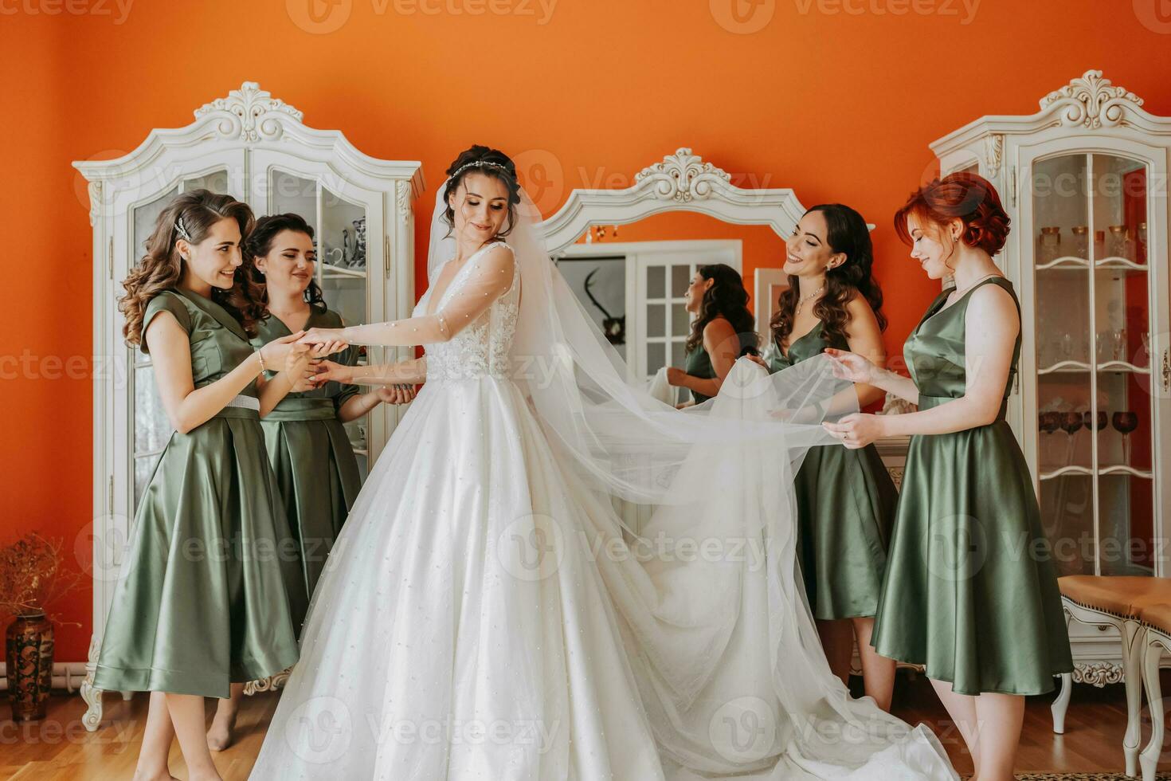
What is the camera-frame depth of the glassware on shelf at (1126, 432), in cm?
347.1
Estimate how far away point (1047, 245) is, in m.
3.443
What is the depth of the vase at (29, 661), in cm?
322.7
